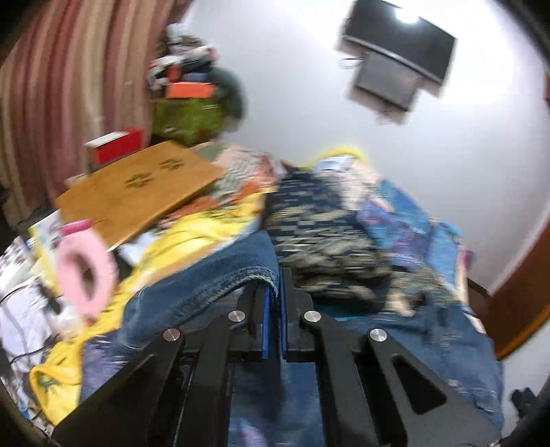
**Which one's further back, pixel x=355, y=104 or the cardboard sheet at pixel x=138, y=193?**
pixel x=355, y=104

**I want to know how far pixel x=441, y=255 is from the camera. I need it in m.**
0.598

**what depth is pixel x=408, y=180 at
I need it in m.**
1.271

**How far from the cardboard sheet at pixel x=138, y=193 is pixel x=441, y=255? I need it in m.**
1.017

**how far is pixel x=386, y=249 from pixel x=426, y=164 in real life
I need it in m.**
1.142

**Of the two, pixel x=148, y=144 and pixel x=385, y=313, which one is farther back?**
pixel x=148, y=144

**What's the straight distance from pixel x=355, y=104 over to pixel x=385, y=313? I need it in m.**
1.302

